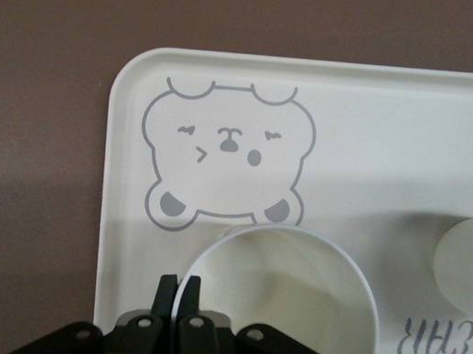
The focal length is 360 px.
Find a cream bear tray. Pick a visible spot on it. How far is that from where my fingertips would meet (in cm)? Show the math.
Where the fingertips would meet: at (179, 309), depth ≈ 16.4 cm
Cream bear tray: at (370, 156), depth ≈ 21.5 cm
Ahead = object depth − fingertip depth = 21.5 − 16.4 = 5.1 cm
Right of the fingertips ≈ 11.3 cm
Down from the fingertips ≈ -7.3 cm
Straight-line distance = √(ahead² + right² + down²) = √(5.1² + 11.3² + (-7.3)²) = 14.4 cm
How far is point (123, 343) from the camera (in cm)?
10.7
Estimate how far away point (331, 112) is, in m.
0.215
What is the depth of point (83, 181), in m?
0.211
